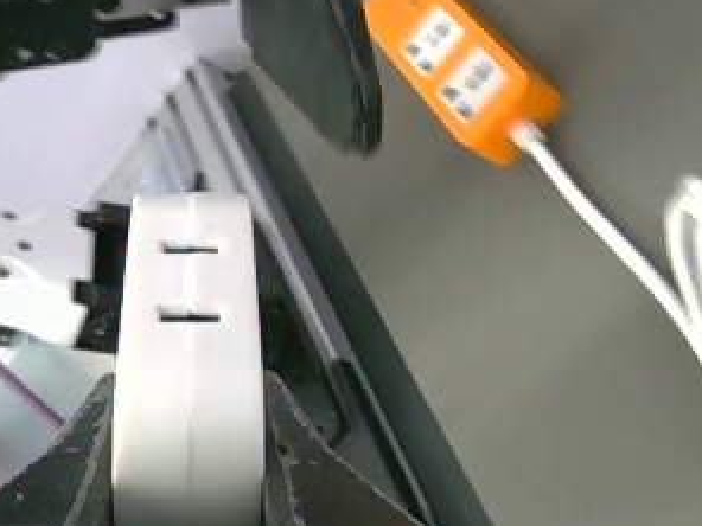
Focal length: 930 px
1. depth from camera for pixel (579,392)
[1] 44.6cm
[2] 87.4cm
[1]
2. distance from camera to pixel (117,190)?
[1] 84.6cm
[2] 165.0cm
[1]
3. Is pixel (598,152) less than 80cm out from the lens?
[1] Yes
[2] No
[1]
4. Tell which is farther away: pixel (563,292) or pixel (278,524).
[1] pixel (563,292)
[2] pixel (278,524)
[1]
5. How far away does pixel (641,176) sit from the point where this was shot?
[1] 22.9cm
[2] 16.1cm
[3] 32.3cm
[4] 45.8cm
[4]
